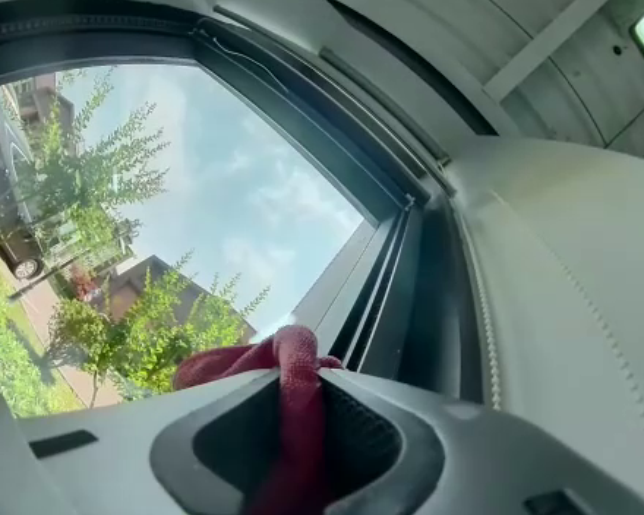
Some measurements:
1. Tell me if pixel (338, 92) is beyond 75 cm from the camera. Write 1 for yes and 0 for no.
0
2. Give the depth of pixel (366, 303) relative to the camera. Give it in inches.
7.9
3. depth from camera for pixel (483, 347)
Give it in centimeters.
13.9
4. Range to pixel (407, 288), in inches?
7.8
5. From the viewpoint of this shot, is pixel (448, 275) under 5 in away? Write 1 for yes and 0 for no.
0
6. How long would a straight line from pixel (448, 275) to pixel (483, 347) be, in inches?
3.3
